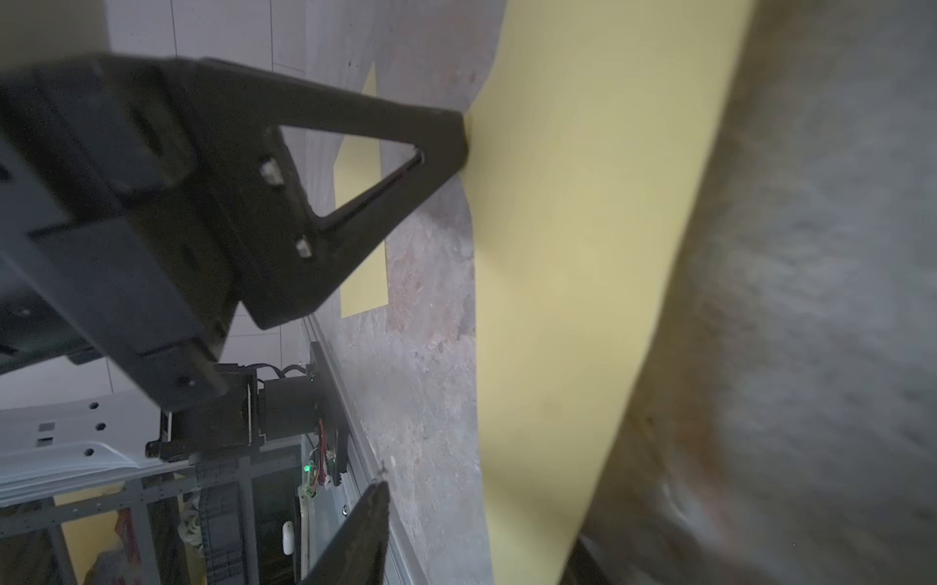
I need to move sideways to line up with the paper located at (593, 114), and the move is 3 centimeters right.
Depth-wise, along the approach, the paper located at (593, 114) lies in front of the fingers by 2 centimeters.
From the hand camera's perspective, the paper located at (593, 114) is offset from the gripper centerline by 9 centimeters up.
